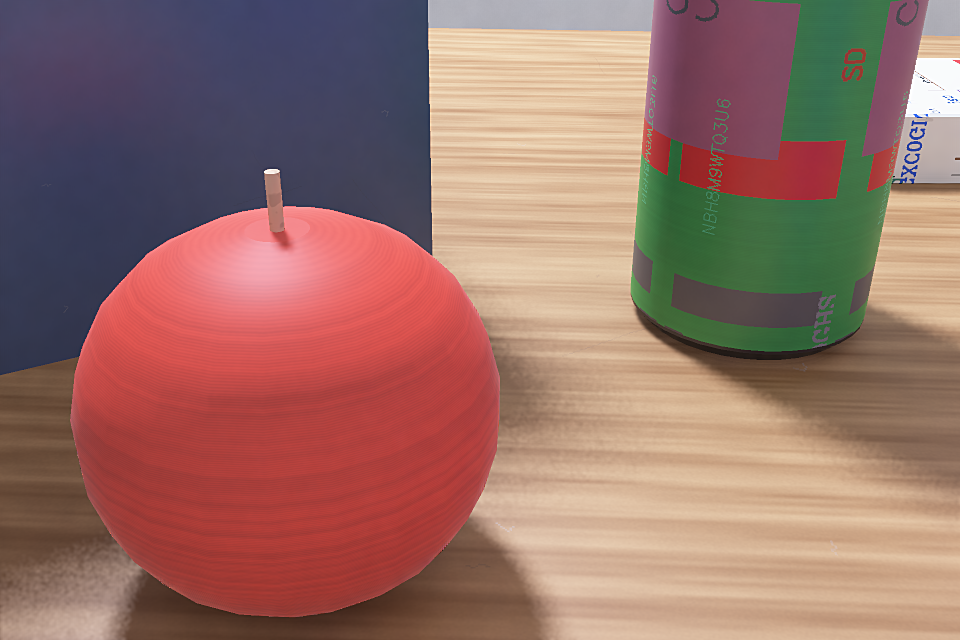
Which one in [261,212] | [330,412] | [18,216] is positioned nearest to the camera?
[330,412]

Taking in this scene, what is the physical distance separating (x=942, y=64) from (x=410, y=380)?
38.2cm

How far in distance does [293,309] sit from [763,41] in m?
0.136

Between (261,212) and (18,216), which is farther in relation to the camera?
(18,216)

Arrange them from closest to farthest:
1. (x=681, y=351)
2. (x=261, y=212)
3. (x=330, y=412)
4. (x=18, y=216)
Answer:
(x=330, y=412)
(x=261, y=212)
(x=18, y=216)
(x=681, y=351)

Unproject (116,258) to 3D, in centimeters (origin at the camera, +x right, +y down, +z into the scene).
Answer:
(-9.5, -1.6, 26.7)

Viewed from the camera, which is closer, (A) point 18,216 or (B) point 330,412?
(B) point 330,412

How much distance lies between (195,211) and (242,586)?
13.8 cm

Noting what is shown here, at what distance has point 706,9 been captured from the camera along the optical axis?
0.779 ft

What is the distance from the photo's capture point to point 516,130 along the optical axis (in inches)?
17.84

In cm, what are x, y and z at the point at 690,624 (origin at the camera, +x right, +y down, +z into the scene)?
(3.9, 5.6, 18.7)

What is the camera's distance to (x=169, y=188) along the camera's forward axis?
0.267 meters

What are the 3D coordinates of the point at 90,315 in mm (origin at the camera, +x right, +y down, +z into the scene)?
(-103, -1, 270)

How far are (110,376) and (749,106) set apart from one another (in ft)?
0.515

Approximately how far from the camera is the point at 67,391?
0.257 meters

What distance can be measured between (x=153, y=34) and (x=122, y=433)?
0.427 ft

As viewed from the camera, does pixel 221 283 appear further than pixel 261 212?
No

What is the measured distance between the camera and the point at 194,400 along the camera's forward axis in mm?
151

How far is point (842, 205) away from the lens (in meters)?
0.251

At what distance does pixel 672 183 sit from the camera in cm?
26.2

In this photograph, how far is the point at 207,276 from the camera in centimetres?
16.0

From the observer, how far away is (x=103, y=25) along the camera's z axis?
24.2cm

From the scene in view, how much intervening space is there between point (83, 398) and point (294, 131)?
13.2cm
